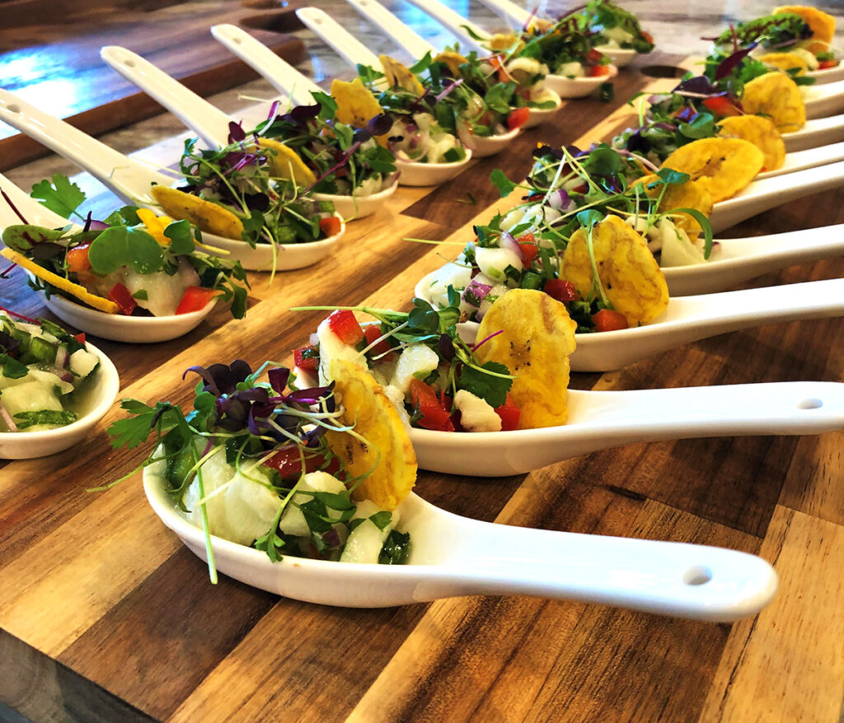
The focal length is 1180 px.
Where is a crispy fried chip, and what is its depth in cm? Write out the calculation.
Position in the image: (377, 435)
Edges: (345, 360), (394, 509)
Span in the image = √((394 - 345)² + (509 - 360)²) = 157 px
Actual span ≈ 3.4 cm
Depth = focal length · actual span / span in the image = 1180 · 3.4 / 157 = 25.6 cm
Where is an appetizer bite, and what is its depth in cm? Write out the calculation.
Position in the image: (283, 460)
Edges: (114, 422), (408, 491)
Span in the image = √((408 - 114)² + (491 - 422)²) = 302 px
Actual span ≈ 6.5 cm
Depth = focal length · actual span / span in the image = 1180 · 6.5 / 302 = 25.4 cm
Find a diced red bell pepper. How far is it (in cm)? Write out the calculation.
Position in the image: (294, 462)
Edges: (265, 461), (339, 463)
Span in the image = √((339 - 265)² + (463 - 461)²) = 74 px
Actual span ≈ 1.6 cm
Depth = focal length · actual span / span in the image = 1180 · 1.6 / 74 = 25.5 cm
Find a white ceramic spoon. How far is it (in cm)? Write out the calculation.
Position in the image: (503, 569)
Edges: (164, 523), (776, 579)
Span in the image = √((776 - 164)² + (579 - 523)²) = 615 px
Actual span ≈ 12.4 cm
Depth = focal length · actual span / span in the image = 1180 · 12.4 / 615 = 23.8 cm
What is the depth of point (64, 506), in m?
0.28
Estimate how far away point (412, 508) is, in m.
0.26
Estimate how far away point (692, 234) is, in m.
0.37
